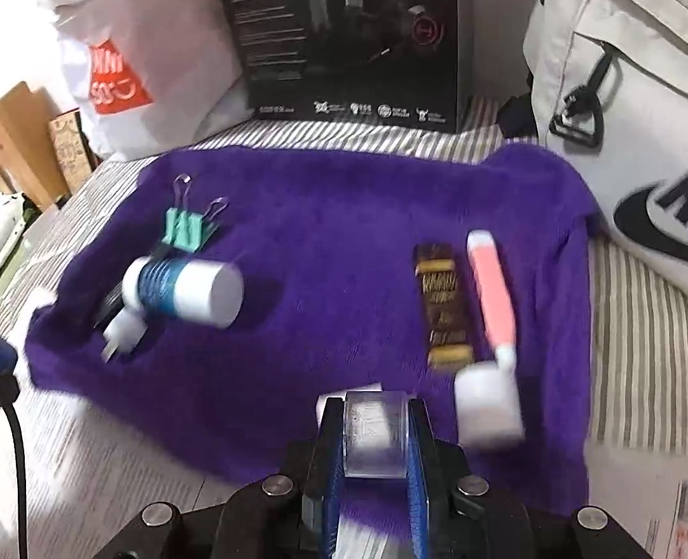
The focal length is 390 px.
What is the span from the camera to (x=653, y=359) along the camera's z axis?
0.171 meters

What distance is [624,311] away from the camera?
0.193 metres

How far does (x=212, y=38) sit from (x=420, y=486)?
39.5 cm

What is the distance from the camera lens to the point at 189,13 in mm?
281

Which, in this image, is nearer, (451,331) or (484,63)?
(451,331)

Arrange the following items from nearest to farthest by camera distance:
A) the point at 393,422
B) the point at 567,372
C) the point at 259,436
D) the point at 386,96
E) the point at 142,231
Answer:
the point at 393,422
the point at 567,372
the point at 259,436
the point at 142,231
the point at 386,96

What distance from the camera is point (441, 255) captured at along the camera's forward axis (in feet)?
0.732

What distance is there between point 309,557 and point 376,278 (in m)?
0.181

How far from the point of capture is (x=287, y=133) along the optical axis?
1.209ft

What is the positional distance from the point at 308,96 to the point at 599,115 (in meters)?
0.262

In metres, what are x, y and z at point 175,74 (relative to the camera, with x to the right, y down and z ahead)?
(-0.162, -0.196, 0.313)

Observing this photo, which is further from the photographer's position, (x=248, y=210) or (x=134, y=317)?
(x=248, y=210)

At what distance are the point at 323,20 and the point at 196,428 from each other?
0.315m

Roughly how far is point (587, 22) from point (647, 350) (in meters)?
0.197

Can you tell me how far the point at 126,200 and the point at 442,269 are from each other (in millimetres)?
257

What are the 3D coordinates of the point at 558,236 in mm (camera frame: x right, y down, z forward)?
(122, -27, 199)

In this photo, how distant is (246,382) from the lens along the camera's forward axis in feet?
0.673

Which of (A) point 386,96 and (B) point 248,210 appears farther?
(A) point 386,96

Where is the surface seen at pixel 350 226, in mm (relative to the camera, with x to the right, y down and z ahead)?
(4, -36, 262)

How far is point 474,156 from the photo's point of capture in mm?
303

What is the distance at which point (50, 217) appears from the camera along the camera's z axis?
581 mm

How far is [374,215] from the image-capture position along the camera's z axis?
0.263 meters

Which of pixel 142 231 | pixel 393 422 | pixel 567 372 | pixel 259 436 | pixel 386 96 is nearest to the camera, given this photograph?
pixel 393 422
